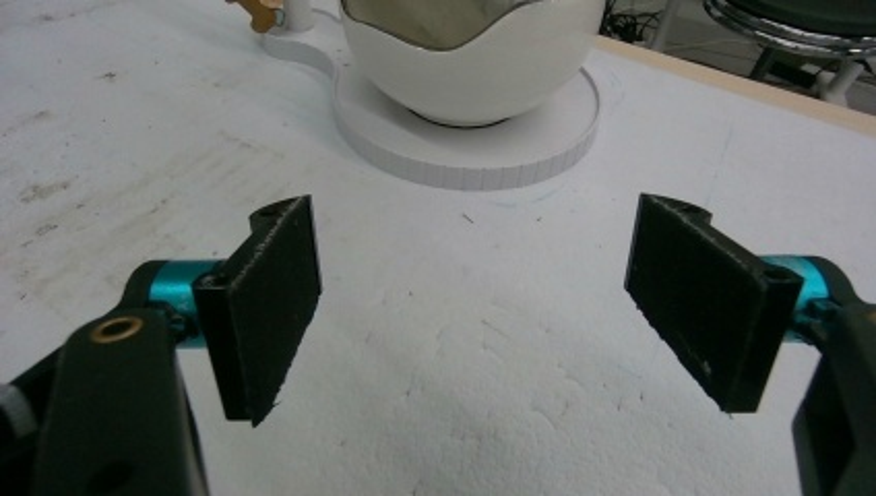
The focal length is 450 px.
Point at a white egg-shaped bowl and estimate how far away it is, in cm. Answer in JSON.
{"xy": [472, 77], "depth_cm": 20.1}
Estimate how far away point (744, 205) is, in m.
0.24
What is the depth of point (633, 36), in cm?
173.4
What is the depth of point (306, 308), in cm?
10.5
